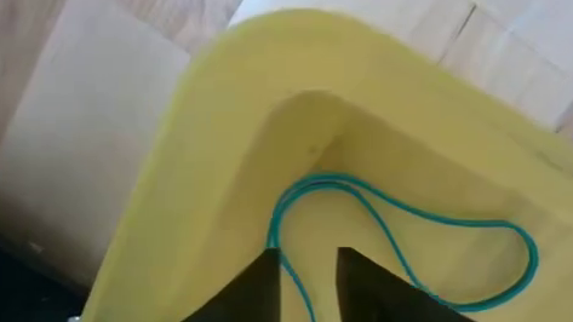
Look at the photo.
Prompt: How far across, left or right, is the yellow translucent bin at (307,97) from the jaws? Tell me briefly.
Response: For the yellow translucent bin: 0.1 cm to the left.

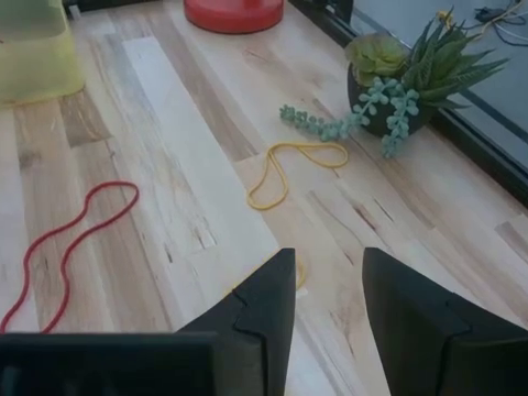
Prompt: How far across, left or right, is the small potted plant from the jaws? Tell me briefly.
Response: For the small potted plant: 8.4 cm to the right.

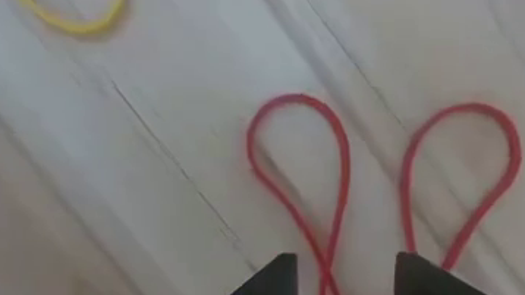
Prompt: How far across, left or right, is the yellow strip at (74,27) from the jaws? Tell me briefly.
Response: For the yellow strip at (74,27): 7.3 cm to the left.

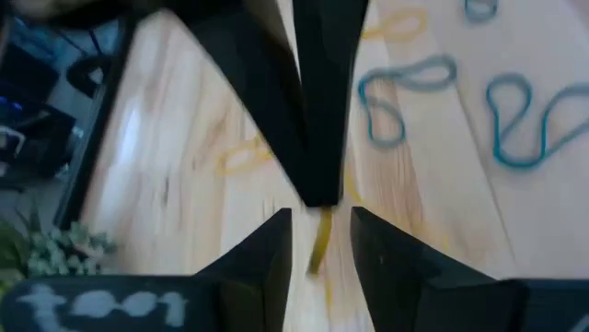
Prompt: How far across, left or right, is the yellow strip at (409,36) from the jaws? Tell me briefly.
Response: For the yellow strip at (409,36): 9.5 cm to the right.

